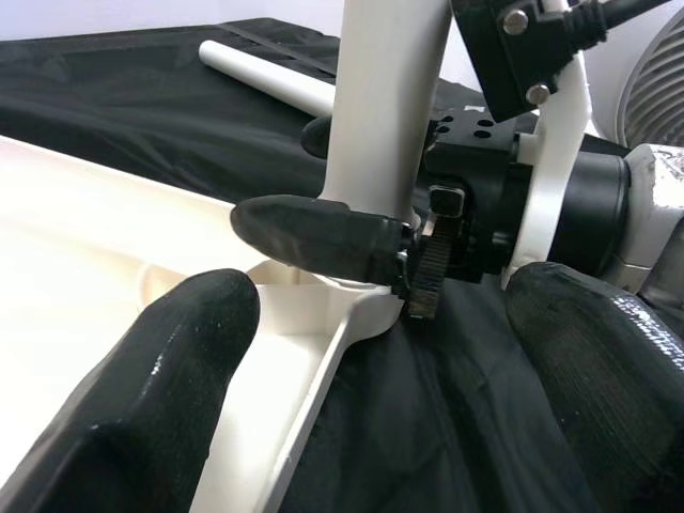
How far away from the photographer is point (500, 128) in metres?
0.147

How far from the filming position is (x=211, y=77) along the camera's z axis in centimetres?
44.2

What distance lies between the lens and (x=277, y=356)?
0.181 metres

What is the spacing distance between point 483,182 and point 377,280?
0.152 feet

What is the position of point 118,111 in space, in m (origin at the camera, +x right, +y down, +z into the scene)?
(-0.184, -0.117, 0.346)

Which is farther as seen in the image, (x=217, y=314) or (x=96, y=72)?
(x=96, y=72)

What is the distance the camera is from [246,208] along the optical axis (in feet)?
0.526

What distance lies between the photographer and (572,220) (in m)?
0.140

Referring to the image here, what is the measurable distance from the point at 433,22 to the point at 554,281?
105 millimetres

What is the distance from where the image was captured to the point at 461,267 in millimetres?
153

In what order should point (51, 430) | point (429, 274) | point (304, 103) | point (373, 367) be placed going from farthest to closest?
point (304, 103)
point (373, 367)
point (429, 274)
point (51, 430)

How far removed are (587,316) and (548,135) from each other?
7.2cm

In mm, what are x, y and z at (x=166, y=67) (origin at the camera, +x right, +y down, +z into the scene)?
(-187, -196, 446)

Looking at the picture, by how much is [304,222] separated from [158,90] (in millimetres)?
333

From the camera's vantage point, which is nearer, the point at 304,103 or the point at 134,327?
the point at 134,327

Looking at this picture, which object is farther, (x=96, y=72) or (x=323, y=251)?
(x=96, y=72)

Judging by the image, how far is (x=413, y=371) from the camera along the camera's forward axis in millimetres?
215

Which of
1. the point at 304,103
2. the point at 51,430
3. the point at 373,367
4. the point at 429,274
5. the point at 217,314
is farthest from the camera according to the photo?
the point at 304,103

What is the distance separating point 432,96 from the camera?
16.4cm

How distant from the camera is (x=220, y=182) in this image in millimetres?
306

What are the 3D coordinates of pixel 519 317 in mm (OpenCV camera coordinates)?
(38, 13, 94)

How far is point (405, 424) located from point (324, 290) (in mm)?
72

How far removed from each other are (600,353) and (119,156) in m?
0.331
